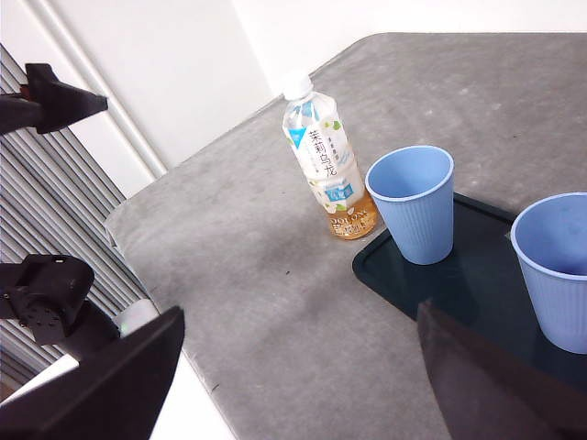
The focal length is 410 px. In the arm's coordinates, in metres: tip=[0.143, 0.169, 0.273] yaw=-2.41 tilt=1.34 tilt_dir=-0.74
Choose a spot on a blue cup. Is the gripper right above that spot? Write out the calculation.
Blue cup: at (408, 182)
Going straight down, the gripper lands: below the picture
Gap right in the picture ≈ 0.054 m
Gap up in the picture ≈ 0.294 m
Picture right, in the arm's axes = (cos(yaw), sin(yaw)) = (cos(-2.41), sin(-2.41)) = (-0.744, -0.668)
Picture up, in the arm's axes = (-sin(yaw), cos(yaw)) = (0.668, -0.744)
Move = gap right × picture right + gap up × picture up = 0.054 × (-0.744, -0.668) + 0.294 × (0.668, -0.744) = (0.156, -0.255) m
New position = tip + move = (0.143, 0.169) + (0.156, -0.255) = (0.299, -0.086) m
Length of the move = √(0.156² + (-0.255)²) = 0.299 m
Lined up (within 0.02 m)? 0.299 ≥ 0.02, so no
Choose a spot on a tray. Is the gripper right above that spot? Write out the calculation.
Tray: at (475, 284)
Going straight down, the gripper lands: below the picture
Gap right in the picture ≈ 0.082 m
Gap up in the picture ≈ 0.205 m
Picture right, in the arm's axes = (cos(yaw), sin(yaw)) = (cos(-2.41), sin(-2.41)) = (-0.744, -0.668)
Picture up, in the arm's axes = (-sin(yaw), cos(yaw)) = (0.668, -0.744)
Move = gap right × picture right + gap up × picture up = 0.082 × (-0.744, -0.668) + 0.205 × (0.668, -0.744) = (0.076, -0.207) m
New position = tip + move = (0.143, 0.169) + (0.076, -0.207) = (0.219, -0.038) m
Length of the move = √(0.076² + (-0.207)²) = 0.221 m
Lined up (within 0.02 m)? 0.221 ≥ 0.02, so no
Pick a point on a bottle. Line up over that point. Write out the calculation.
Bottle: at (313, 126)
Going straight down, the gripper lands: below the picture
Gap right in the picture ≈ -0.016 m
Gap up in the picture ≈ 0.295 m
Picture right, in the arm's axes = (cos(yaw), sin(yaw)) = (cos(-2.41), sin(-2.41)) = (-0.744, -0.668)
Picture up, in the arm's axes = (-sin(yaw), cos(yaw)) = (0.668, -0.744)
Move = gap right × picture right + gap up × picture up = -0.016 × (-0.744, -0.668) + 0.295 × (0.668, -0.744) = (0.209, -0.209) m
New position = tip + move = (0.143, 0.169) + (0.209, -0.209) = (0.352, -0.040) m
Length of the move = √(0.209² + (-0.209)²) = 0.296 m
Lined up before moving (within 0.02 m)? 0.296 ≥ 0.02, so no
